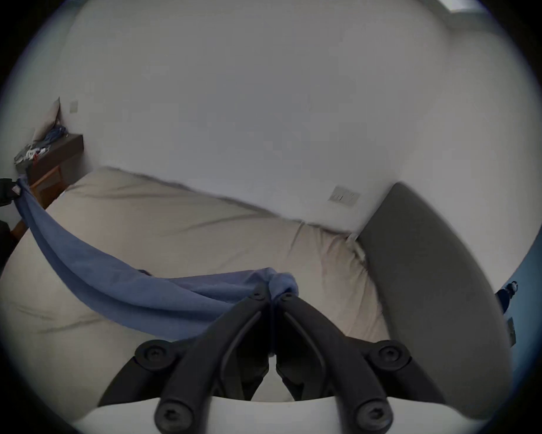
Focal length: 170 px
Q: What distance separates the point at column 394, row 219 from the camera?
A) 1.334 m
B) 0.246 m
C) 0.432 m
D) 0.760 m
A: D) 0.760 m
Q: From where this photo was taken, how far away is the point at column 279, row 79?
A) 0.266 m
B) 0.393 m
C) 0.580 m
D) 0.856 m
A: C) 0.580 m
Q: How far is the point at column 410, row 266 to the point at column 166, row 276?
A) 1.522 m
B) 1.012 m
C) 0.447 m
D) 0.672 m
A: B) 1.012 m
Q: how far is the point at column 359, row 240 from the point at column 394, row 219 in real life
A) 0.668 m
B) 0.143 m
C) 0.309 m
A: C) 0.309 m
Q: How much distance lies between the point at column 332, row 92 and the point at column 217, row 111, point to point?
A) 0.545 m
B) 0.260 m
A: A) 0.545 m
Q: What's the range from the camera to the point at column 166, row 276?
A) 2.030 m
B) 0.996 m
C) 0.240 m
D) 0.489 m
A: D) 0.489 m
